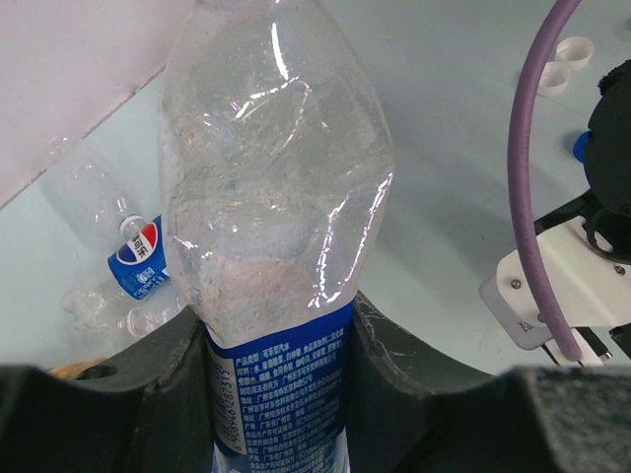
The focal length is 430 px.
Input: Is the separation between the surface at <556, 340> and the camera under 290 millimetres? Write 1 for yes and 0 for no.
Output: 1
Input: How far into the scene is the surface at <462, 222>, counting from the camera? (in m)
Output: Approx. 0.399 metres.
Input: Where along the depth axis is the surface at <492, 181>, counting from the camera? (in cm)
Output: Approx. 40.6 centimetres.
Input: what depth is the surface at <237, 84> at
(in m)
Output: Approx. 0.087 metres.
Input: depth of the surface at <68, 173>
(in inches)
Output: Approx. 21.3 inches.
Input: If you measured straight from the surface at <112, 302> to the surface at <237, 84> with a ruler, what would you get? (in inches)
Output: Approx. 16.0 inches.
